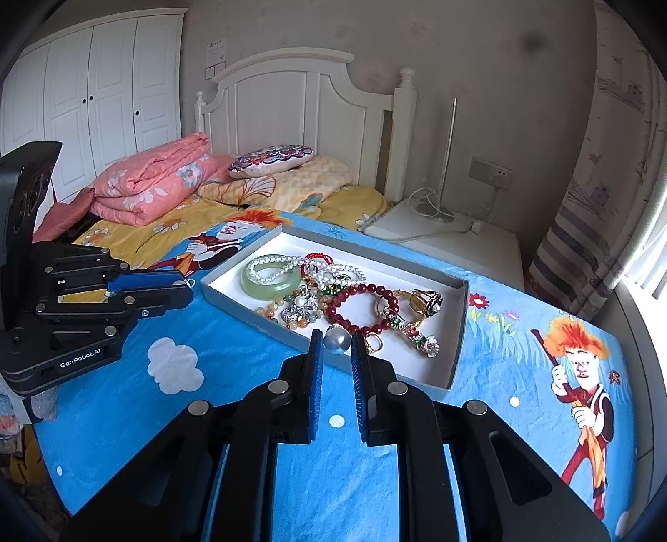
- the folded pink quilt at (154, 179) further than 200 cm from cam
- no
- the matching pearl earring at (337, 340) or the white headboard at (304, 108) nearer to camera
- the matching pearl earring
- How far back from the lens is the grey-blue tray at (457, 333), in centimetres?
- around 25 cm
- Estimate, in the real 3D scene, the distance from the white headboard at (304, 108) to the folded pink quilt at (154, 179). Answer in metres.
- around 0.75 m
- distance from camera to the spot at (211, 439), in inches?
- around 2 in
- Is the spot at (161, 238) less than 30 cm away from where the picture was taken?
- no
